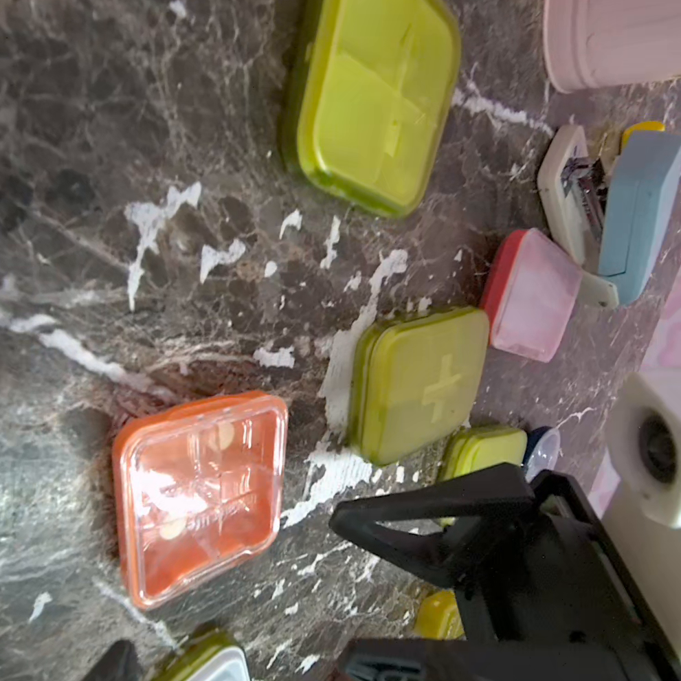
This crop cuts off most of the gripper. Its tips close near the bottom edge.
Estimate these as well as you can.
Is the yellow-green lid near x=373, y=76 on the left or right of the gripper as seen in the photo? right
What's the along-axis gap between the gripper tips and the yellow-green lid near x=373, y=76? I need it in cm. Round it. 12
